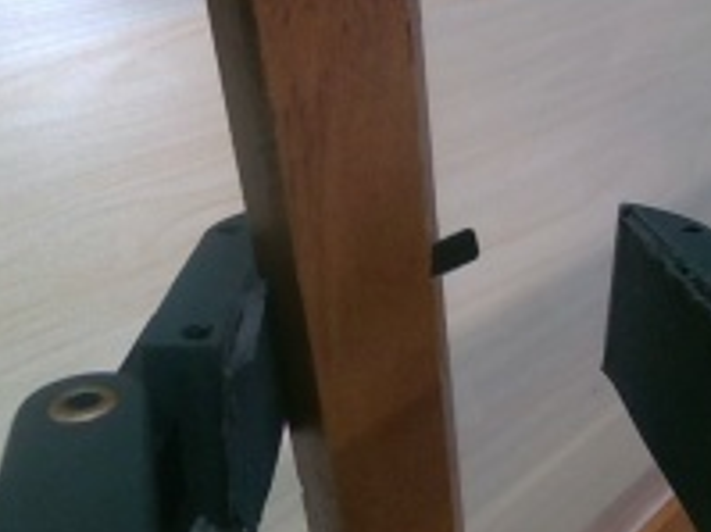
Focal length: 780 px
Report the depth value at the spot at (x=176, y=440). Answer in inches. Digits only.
2.8
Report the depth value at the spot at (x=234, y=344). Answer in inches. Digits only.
2.8
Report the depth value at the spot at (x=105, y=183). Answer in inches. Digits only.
9.6
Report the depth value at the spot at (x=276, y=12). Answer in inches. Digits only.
2.4
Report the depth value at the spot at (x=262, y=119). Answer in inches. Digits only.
2.6
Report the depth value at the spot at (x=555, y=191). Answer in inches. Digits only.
3.8
